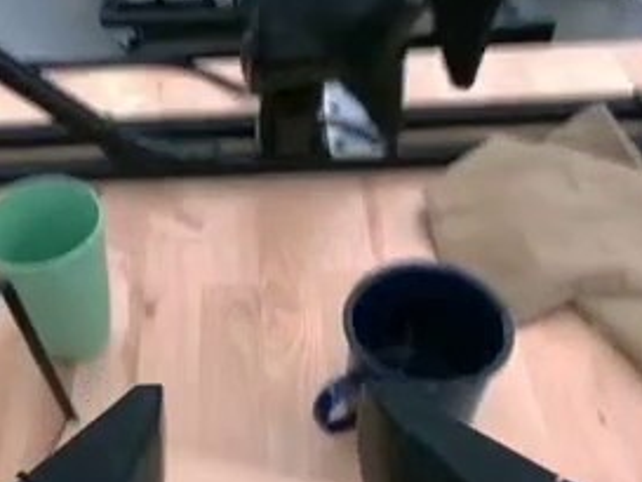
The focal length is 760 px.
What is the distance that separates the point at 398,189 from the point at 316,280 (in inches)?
5.20

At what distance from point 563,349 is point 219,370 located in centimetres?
24.9

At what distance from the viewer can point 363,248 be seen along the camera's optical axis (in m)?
0.647

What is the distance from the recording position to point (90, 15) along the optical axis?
2413 mm

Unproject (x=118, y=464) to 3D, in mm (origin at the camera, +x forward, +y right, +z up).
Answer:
(74, -20, -23)

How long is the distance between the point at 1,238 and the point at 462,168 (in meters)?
0.380

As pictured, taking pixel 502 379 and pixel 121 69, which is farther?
pixel 121 69

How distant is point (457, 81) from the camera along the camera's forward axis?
0.420m

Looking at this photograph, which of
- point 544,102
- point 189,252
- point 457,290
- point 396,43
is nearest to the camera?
point 396,43

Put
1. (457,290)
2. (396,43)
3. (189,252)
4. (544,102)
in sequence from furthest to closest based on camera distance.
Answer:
(544,102)
(189,252)
(457,290)
(396,43)

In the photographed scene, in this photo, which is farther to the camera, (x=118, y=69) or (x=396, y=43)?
(x=118, y=69)

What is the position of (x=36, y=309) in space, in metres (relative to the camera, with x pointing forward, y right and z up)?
(0.485, -0.190, -0.045)

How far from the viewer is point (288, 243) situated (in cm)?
64.8

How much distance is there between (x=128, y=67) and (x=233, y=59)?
0.115 metres

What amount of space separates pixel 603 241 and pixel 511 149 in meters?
0.108

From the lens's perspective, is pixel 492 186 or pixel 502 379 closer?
pixel 502 379

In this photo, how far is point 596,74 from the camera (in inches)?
32.02

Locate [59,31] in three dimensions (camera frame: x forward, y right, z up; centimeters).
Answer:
(234.4, -82.7, 66.5)

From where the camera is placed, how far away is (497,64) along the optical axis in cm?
82.6

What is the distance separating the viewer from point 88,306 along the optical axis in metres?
0.509

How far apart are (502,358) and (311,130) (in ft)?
0.968

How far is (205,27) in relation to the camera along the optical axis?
2.278 m

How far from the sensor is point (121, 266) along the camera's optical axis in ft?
2.030
